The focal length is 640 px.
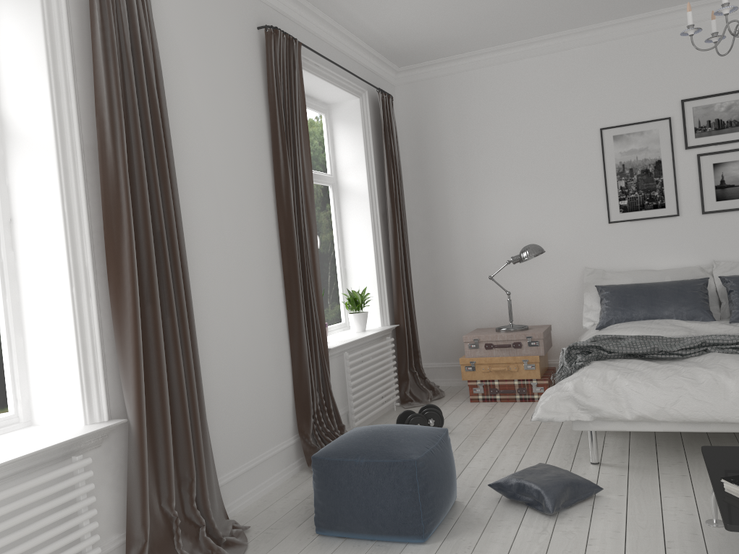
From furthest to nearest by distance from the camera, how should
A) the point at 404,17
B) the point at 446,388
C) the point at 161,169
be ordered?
the point at 446,388
the point at 404,17
the point at 161,169

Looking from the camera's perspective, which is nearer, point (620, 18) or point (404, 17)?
point (404, 17)

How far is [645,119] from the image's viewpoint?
5.31 m

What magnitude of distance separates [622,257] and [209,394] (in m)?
3.78

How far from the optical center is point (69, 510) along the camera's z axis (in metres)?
2.24

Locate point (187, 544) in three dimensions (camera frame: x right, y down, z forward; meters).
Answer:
(-0.75, 1.11, 2.66)

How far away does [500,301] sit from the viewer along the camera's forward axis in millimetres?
5855

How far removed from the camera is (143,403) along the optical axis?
2539 millimetres

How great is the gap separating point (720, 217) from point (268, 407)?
3896mm

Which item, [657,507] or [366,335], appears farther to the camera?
[366,335]

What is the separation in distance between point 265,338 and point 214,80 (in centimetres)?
145

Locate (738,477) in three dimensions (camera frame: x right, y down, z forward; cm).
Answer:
(126, 69, 219)

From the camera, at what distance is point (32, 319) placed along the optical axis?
259cm

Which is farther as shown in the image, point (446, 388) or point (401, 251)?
point (446, 388)

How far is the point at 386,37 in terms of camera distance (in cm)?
520

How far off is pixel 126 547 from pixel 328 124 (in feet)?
12.6

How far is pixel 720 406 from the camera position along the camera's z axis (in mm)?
3101

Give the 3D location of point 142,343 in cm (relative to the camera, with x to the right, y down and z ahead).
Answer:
(-94, 27, 265)

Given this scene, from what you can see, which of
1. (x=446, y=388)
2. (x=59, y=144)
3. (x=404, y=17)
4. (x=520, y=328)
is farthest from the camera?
(x=446, y=388)

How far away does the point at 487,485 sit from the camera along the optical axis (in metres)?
3.34

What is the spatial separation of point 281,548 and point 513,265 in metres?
3.66

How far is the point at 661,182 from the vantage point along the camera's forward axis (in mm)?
5284

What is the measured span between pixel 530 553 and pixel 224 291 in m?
1.92
